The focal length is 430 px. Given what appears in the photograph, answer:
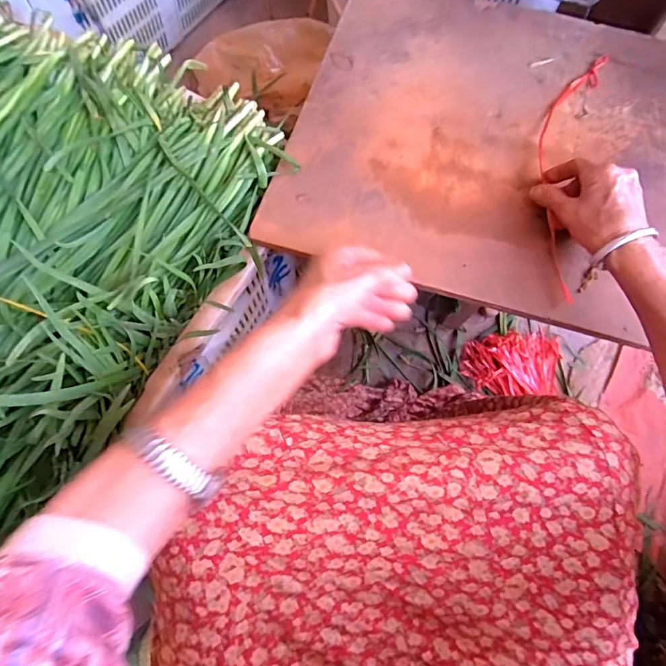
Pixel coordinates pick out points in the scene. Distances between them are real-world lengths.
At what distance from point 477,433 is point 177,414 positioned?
0.222m

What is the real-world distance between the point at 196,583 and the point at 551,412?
0.295 meters

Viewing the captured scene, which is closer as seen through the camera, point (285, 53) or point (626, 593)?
point (626, 593)

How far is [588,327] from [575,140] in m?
0.243

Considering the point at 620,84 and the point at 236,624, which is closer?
the point at 236,624

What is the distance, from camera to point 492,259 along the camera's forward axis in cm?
44.4

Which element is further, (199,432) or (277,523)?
(277,523)

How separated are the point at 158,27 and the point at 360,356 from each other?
34.87 inches

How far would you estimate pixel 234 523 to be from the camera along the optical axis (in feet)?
1.001

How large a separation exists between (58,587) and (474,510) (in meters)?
0.250

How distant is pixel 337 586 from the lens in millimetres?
312

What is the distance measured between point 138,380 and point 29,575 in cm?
23.3

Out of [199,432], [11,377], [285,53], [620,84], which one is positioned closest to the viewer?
[199,432]

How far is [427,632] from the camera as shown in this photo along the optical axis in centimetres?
32.9

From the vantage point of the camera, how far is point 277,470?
30.9 centimetres

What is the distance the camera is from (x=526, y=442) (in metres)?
0.330

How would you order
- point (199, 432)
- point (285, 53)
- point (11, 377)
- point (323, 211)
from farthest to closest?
point (285, 53) > point (323, 211) > point (11, 377) > point (199, 432)

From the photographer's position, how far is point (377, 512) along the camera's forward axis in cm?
30.9

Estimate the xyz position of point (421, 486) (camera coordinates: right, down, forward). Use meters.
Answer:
(0.063, 0.107, 0.304)

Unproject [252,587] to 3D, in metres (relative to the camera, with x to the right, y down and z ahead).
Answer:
(-0.054, 0.176, 0.306)

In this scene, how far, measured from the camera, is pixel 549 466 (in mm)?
312

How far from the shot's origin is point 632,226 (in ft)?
1.200

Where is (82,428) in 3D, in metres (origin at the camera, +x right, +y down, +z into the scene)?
(-0.207, 0.079, 0.371)
